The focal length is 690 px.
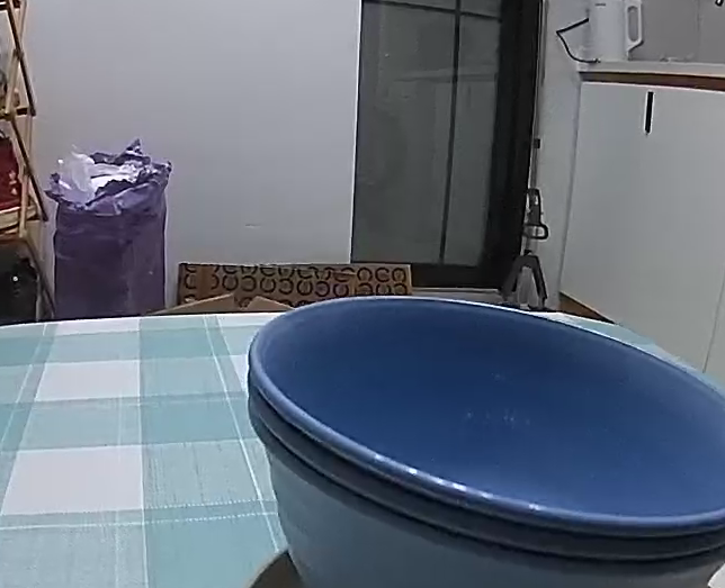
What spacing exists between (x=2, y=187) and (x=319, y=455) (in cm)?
108.5

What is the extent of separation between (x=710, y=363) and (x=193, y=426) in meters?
1.605

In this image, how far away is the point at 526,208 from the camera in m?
2.253

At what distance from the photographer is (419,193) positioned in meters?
2.233

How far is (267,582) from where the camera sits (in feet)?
0.725

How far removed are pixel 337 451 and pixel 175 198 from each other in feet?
4.196

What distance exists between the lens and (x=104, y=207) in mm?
986

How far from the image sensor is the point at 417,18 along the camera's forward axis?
6.797 feet

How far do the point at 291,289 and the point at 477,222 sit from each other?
107.2 centimetres

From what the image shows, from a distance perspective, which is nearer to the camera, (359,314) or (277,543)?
(359,314)

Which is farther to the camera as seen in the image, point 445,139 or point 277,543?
point 445,139

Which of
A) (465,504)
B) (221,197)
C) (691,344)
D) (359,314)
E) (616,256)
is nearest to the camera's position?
(465,504)

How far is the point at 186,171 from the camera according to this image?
52.95 inches

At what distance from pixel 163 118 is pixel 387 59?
3.235ft

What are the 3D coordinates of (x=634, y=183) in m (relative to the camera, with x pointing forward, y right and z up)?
(1.982, 0.827, 0.358)

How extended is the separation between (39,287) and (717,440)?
3.949 feet

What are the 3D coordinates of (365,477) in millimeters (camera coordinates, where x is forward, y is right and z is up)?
(146, 1, -39)

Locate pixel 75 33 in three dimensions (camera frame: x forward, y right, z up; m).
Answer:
(1.200, -0.531, 0.531)

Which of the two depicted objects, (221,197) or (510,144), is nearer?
(221,197)

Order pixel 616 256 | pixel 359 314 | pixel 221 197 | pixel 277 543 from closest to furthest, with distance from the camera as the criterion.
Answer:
pixel 359 314 → pixel 277 543 → pixel 221 197 → pixel 616 256

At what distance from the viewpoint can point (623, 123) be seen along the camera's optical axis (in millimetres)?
2016

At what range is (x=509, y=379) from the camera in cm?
27.3

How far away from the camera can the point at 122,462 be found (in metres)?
0.374
